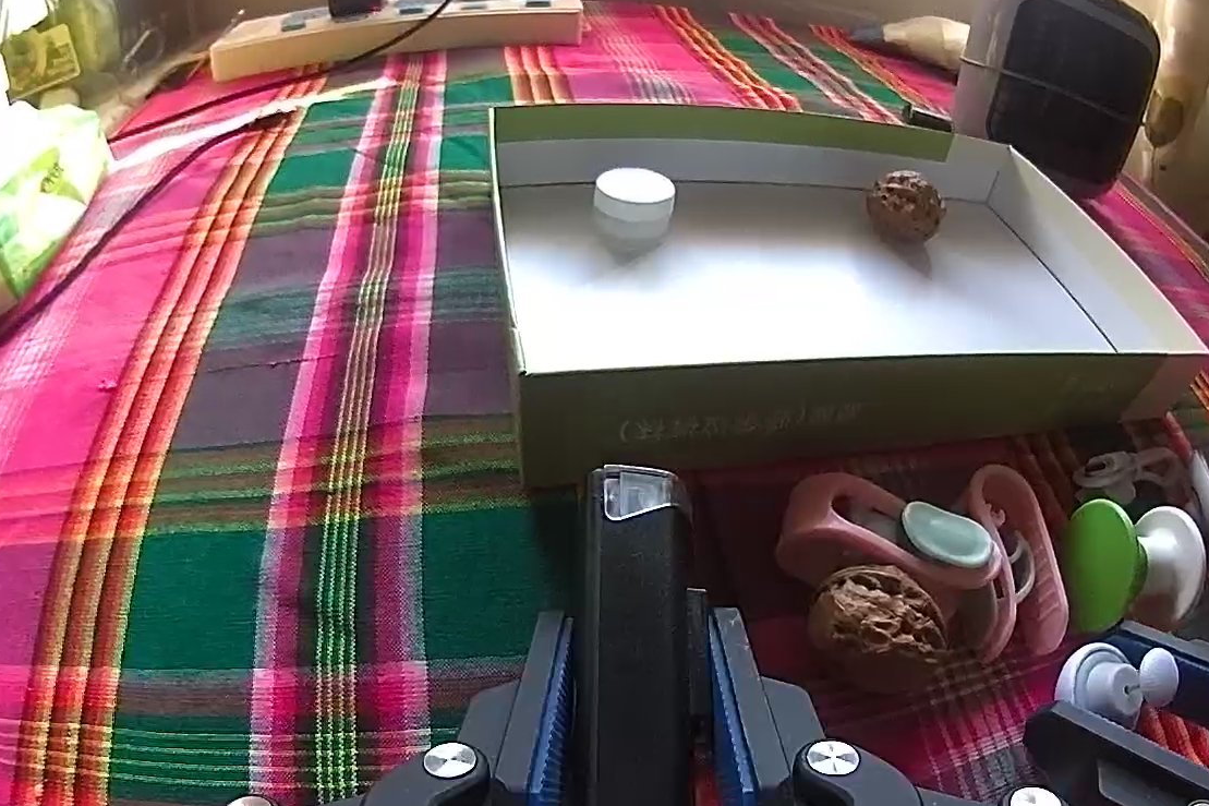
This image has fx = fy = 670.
Edge to edge, the small white jar spans 2.5 cm.
In the comparison between the power strip and the small white jar, the closer to the camera is the small white jar.
